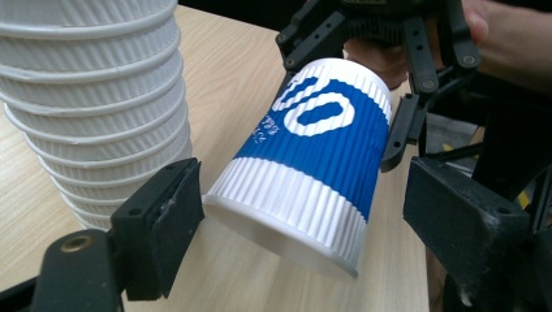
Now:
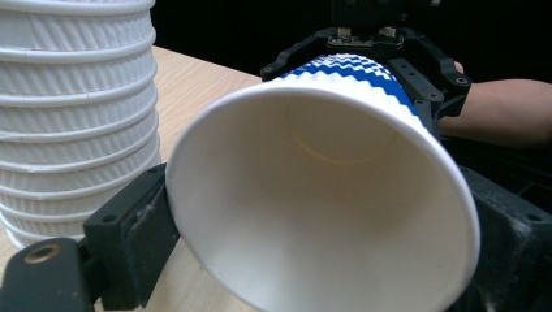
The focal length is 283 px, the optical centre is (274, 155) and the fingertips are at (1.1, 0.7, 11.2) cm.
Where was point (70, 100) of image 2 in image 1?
[103, 75]
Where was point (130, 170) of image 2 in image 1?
[162, 139]
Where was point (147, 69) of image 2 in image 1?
[172, 37]
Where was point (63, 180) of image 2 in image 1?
[103, 150]
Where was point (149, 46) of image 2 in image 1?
[171, 13]
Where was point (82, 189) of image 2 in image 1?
[121, 157]
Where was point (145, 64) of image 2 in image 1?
[169, 32]
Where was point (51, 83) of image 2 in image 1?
[83, 59]
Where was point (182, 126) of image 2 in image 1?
[207, 89]
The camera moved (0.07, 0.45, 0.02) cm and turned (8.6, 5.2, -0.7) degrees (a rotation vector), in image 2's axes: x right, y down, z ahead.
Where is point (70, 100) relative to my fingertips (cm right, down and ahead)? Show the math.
Same point in image 1: (103, 75)
Lens distortion: small
With the camera's turn undone = (103, 75) rotated by (-8.6, -5.2, 0.7) degrees = (73, 114)
Parallax in y = 114 - 100 = 14 px
Pixels from centre = 114 - 155 = -41 px
Depth = (focal length * move down - pixels from centre * move ahead) / parallax = (283 * 0.45 - (-41) * 0.02) / 14 = (127.35 - (-0.82)) / 14 = 128.17 / 14 = 9.2 cm
Right of the camera = (x - centre x) * depth / focal length = (70 - 274) * 9.2 / 283 = -6.6 cm
Down from the camera = (y - centre y) * depth / focal length = (100 - 155) * 9.2 / 283 = -1.8 cm
From the fingertips = (right, down, depth) - fingertips = (-6.6, -1.8, 9.2) - (1.1, 0.7, 11.2) = (-7.7, -2.5, -2.0) cm
Would closing now pinch that exact spot? no
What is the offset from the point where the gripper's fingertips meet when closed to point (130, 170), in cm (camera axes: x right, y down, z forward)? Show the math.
Same point in image 1: (162, 139)
Lens distortion: small
With the camera's turn undone = (162, 139) rotated by (-8.6, -5.2, 0.7) degrees = (131, 180)
Parallax in y = 180 - 170 = 10 px
Pixels from centre = 180 - 155 = 25 px
Depth = (focal length * move down - pixels from centre * move ahead) / parallax = (283 * 0.45 - 25 * 0.02) / 10 = (127.35 - 0.5) / 10 = 126.85 / 10 = 12.7 cm
Right of the camera = (x - centre x) * depth / focal length = (130 - 274) * 12.7 / 283 = -6.5 cm
Down from the camera = (y - centre y) * depth / focal length = (170 - 155) * 12.7 / 283 = 0.7 cm
From the fingertips = (right, down, depth) - fingertips = (-6.5, 0.7, 12.7) - (1.1, 0.7, 11.2) = (-7.6, 0.0, 1.5) cm
Would closing now pinch that exact spot? no
